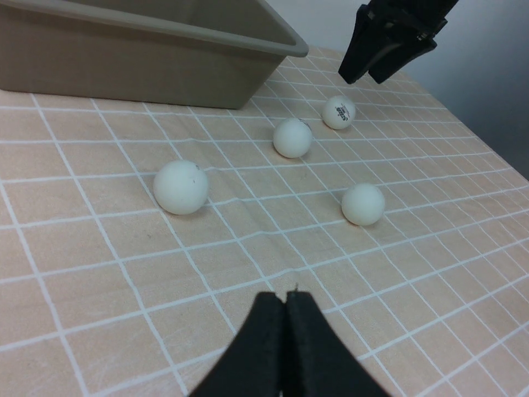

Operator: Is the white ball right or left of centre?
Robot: left
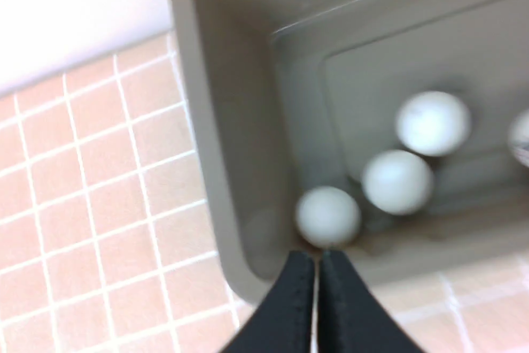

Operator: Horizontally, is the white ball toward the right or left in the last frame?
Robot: right
